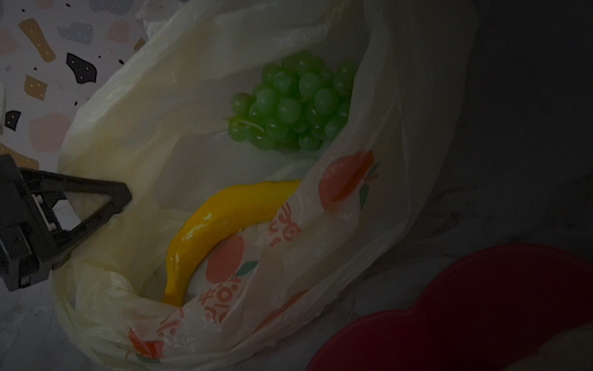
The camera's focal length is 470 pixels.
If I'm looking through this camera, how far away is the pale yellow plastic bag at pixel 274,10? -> ~354 mm
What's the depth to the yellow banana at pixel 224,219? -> ~389 mm
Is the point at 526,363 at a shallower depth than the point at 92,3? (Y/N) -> Y
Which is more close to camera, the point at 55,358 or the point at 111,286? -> The point at 111,286
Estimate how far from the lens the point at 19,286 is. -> ~377 mm
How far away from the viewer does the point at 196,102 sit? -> ~408 mm
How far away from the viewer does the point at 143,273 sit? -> ~416 mm
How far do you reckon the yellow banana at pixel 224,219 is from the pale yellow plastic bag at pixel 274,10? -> ~150 mm
